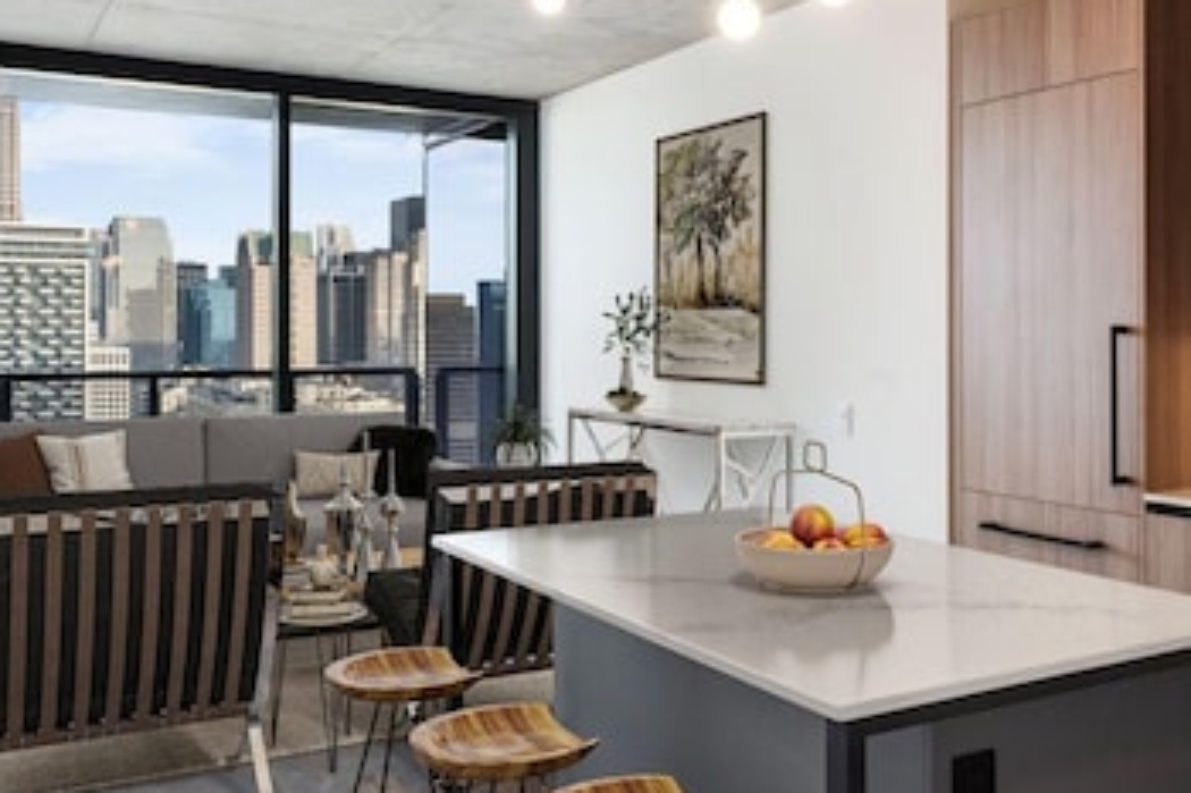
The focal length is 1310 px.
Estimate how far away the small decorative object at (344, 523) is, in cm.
419.9
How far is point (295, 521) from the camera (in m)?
4.906
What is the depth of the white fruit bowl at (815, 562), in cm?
228.5
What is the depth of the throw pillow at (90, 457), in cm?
542.2
